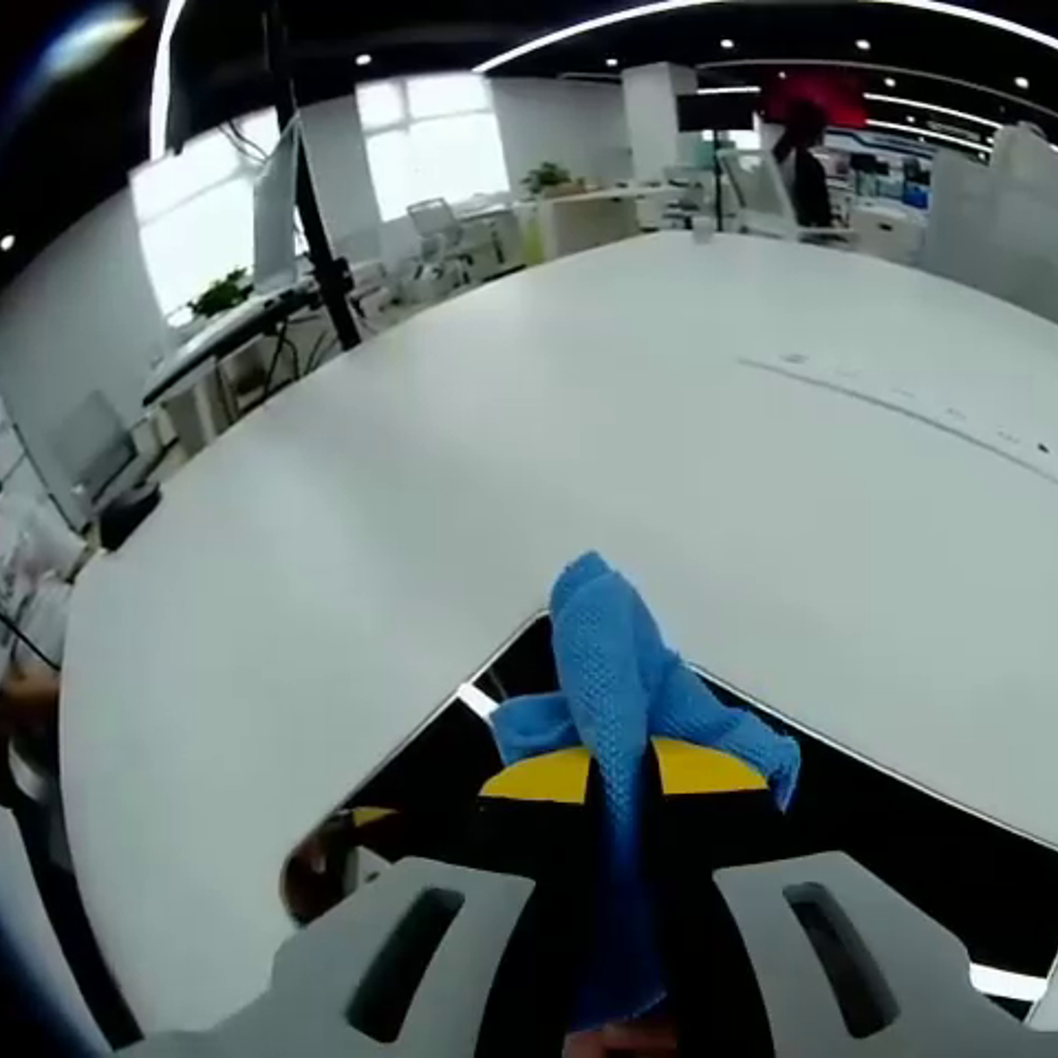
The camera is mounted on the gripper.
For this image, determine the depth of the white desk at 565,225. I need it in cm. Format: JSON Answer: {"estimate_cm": 298.6}
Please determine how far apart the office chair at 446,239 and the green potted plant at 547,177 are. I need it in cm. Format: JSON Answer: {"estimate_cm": 100.7}
